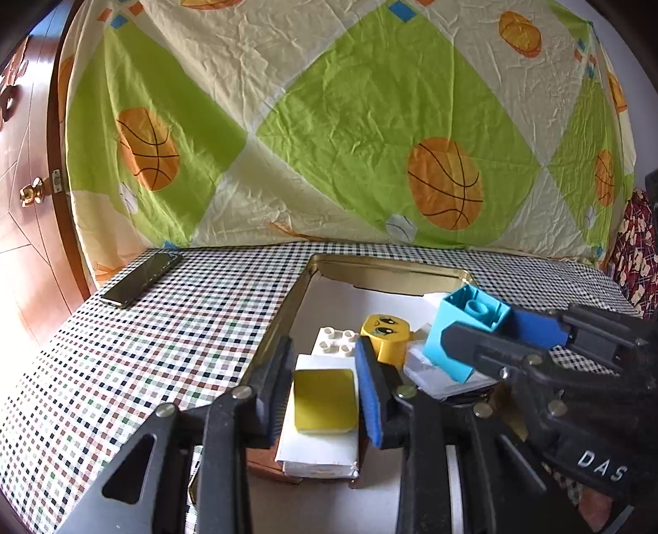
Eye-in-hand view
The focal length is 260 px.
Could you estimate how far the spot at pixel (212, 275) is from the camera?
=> 35.5 centimeters
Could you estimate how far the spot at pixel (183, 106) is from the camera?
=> 30.8 centimeters
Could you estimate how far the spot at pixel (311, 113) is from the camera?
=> 32.6 centimeters
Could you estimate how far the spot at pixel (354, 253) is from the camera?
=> 42.7 centimeters
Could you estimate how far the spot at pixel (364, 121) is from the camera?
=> 33.5 centimeters
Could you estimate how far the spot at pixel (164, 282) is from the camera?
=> 33.2 centimeters
